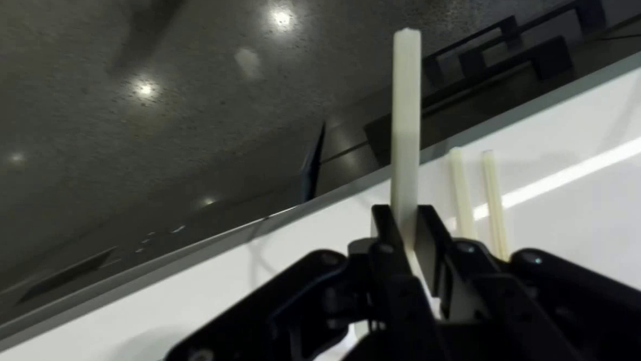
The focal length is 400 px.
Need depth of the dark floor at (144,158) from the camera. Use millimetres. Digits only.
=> 1201
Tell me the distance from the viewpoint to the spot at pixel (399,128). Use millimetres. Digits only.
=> 153
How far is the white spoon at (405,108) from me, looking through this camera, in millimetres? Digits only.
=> 153
